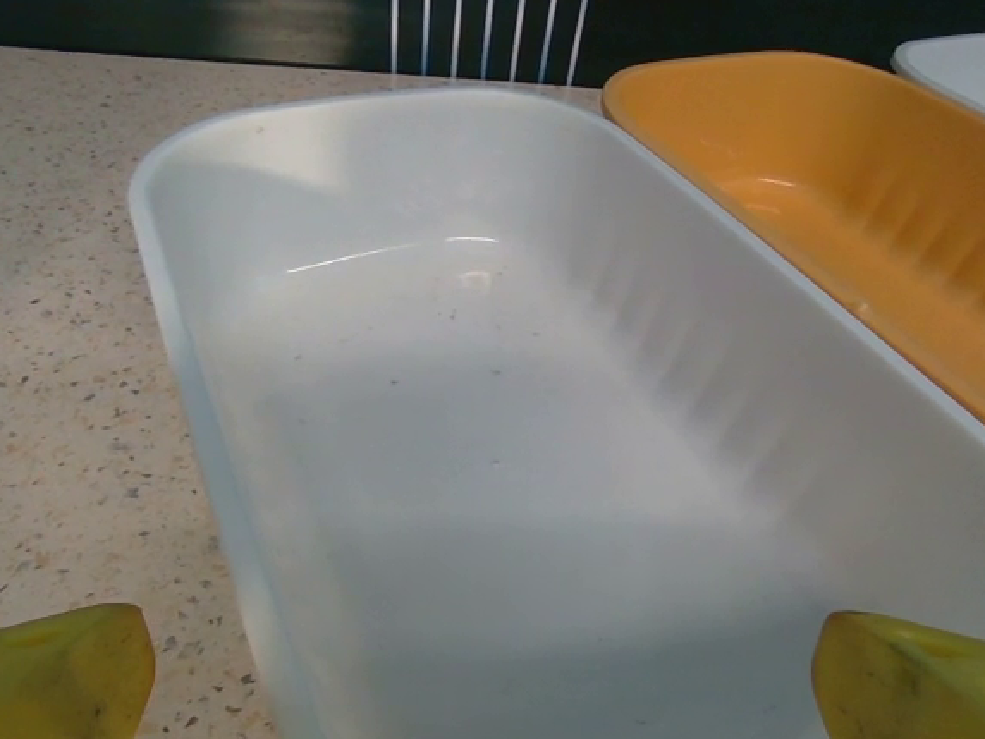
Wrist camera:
In this photo, the way the orange tray near x=886, y=188 must go, left or right, to reach the white oblong plastic tray near x=557, y=463 is left.
the on-screen vertical direction for getting the orange tray near x=886, y=188 to the white oblong plastic tray near x=557, y=463 is down
the orange tray near x=886, y=188 is the destination; in depth from the camera, the white oblong plastic tray near x=557, y=463 goes farther
